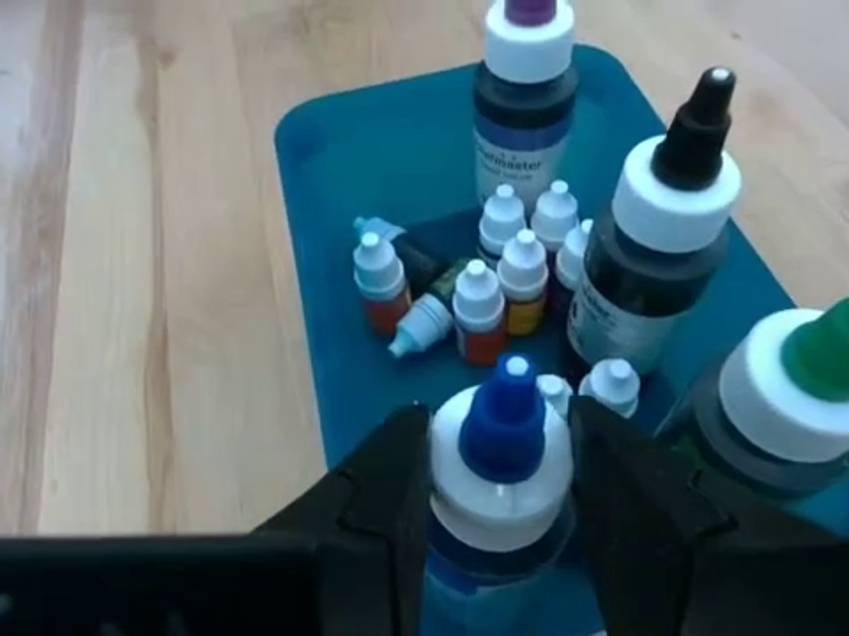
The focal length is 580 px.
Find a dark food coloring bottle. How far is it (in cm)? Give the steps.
Pixel: (658, 241)
Edge pixels: (612, 206), (720, 260)
Size in pixels = √((720 - 612)² + (260 - 206)²) = 121 px
Actual size ≈ 3.1 cm
Distance from the camera = focal length · actual size / size in pixels = 580 · 3.1 / 121 = 14.9 cm
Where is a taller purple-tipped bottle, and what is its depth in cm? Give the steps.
Pixel: (524, 73)
Edge pixels: (474, 105), (572, 105)
Size in pixels = 572 - 474 = 98 px
Actual size ≈ 3.2 cm
Distance from the camera = focal length · actual size / size in pixels = 580 · 3.2 / 98 = 18.9 cm
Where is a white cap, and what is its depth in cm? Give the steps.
Pixel: (556, 205)
Edge pixels: (537, 202), (571, 227)
Size in pixels = √((571 - 537)² + (227 - 202)²) = 42 px
Actual size ≈ 1.5 cm
Distance from the camera = focal length · actual size / size in pixels = 580 · 1.5 / 42 = 20.7 cm
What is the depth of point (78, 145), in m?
0.32
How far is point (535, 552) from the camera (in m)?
0.11
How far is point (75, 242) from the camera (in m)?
0.28
